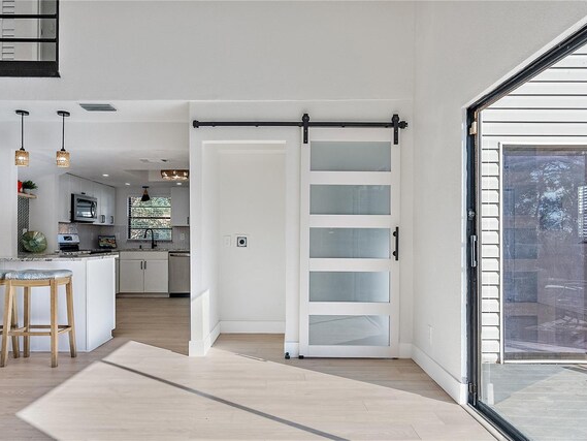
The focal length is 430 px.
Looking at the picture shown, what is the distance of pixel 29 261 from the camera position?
405cm

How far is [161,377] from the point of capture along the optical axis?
335 cm

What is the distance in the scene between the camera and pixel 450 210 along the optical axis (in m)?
3.13

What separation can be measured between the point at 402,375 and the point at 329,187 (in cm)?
174

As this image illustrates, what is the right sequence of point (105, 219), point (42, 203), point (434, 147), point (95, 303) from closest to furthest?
point (434, 147), point (95, 303), point (42, 203), point (105, 219)

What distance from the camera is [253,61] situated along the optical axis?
156 inches

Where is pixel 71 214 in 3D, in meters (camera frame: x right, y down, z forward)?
(-3.66, -0.10, 6.95)

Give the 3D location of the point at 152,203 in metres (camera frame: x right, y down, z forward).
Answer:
(-2.97, -0.35, 8.91)

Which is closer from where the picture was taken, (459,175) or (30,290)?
(459,175)

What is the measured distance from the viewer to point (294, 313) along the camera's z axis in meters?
4.02

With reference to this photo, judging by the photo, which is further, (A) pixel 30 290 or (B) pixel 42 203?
(B) pixel 42 203

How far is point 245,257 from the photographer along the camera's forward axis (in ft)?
16.2

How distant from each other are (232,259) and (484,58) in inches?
129

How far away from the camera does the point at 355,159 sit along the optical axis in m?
4.04

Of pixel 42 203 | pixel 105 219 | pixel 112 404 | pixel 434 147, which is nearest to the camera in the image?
pixel 112 404

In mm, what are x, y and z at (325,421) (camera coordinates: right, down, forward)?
(192, 1220, 2607)

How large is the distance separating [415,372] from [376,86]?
8.32 feet

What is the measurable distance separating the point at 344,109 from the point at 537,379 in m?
2.64

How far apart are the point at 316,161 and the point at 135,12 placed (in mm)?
2150

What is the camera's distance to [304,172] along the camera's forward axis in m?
4.00

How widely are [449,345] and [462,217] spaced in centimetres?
95

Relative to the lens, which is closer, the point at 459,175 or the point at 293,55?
the point at 459,175

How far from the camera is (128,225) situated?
8.88 m
